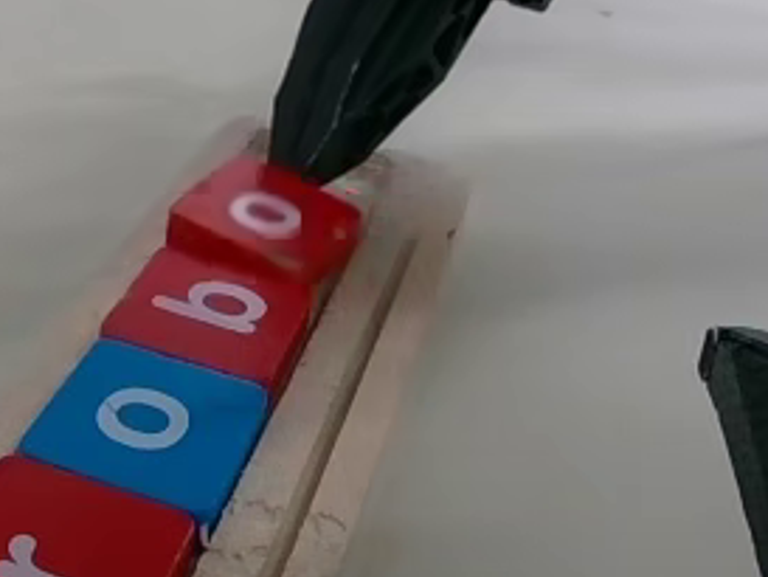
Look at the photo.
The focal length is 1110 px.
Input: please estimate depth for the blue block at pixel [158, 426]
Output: 170 millimeters.
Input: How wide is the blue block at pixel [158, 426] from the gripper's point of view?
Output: 32 millimeters or so.
